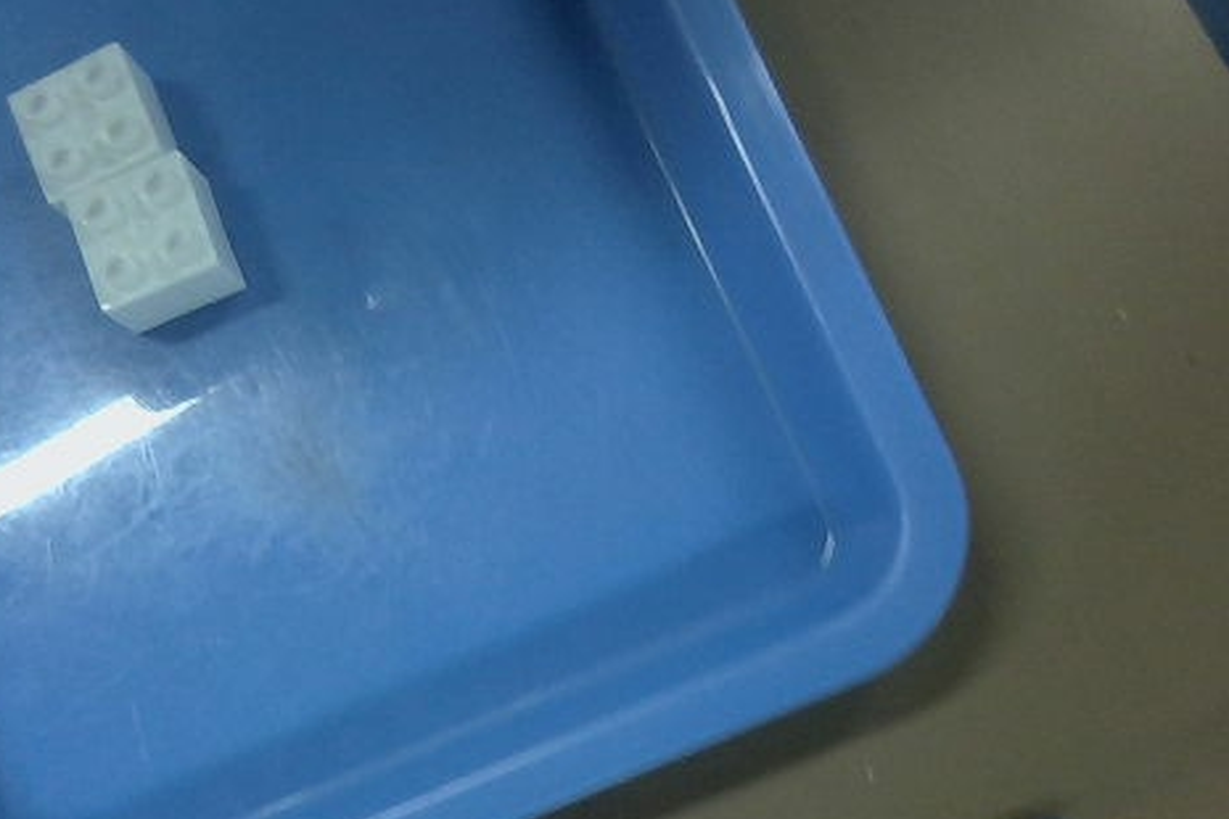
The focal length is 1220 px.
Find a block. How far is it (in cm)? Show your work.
Pixel: (146, 225)
Opposite edges: (124, 169), (179, 312)
Apparent span = √((179 - 124)² + (312 - 169)²) = 153 px
Actual span ≈ 3.7 cm
Distance from the camera = focal length · actual span / apparent span = 1220 · 3.7 / 153 = 29.5 cm
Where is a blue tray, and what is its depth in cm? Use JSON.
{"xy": [545, 479], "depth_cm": 30.3}
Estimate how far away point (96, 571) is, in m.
0.316
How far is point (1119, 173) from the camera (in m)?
0.293
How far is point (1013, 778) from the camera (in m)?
0.284
